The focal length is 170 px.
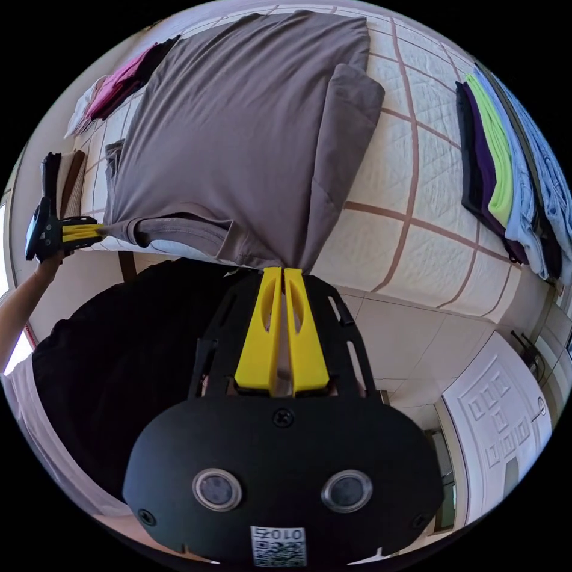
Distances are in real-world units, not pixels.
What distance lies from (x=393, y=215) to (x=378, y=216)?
2.7 cm

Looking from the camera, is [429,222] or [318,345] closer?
[318,345]

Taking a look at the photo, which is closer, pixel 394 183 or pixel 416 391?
pixel 394 183

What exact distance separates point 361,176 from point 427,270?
0.667 feet

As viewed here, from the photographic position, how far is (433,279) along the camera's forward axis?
24.6 centimetres

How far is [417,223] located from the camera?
219 mm

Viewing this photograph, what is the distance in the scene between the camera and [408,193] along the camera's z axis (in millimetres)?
206

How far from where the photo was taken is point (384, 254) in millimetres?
256

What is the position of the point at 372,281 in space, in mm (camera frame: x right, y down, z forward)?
(160, -10, 288)

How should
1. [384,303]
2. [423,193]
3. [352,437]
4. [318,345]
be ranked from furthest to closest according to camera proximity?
[384,303] → [423,193] → [318,345] → [352,437]

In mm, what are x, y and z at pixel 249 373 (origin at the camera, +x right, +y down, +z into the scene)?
(-15, 35, 61)

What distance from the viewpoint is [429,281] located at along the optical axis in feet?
0.824

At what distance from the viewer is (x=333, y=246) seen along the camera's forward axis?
0.889 ft

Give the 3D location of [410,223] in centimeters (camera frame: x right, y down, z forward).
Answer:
(20.5, -10.5, 22.3)

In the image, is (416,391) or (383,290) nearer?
(383,290)

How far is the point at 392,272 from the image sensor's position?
0.266 meters

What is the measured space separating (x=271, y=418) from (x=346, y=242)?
0.882ft

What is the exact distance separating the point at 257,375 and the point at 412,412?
247.3 cm

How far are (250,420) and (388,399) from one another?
1891 millimetres

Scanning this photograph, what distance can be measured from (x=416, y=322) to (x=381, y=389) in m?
0.737

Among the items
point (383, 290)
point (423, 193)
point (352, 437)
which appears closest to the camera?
point (352, 437)

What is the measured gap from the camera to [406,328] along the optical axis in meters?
0.937

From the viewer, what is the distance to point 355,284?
301 mm
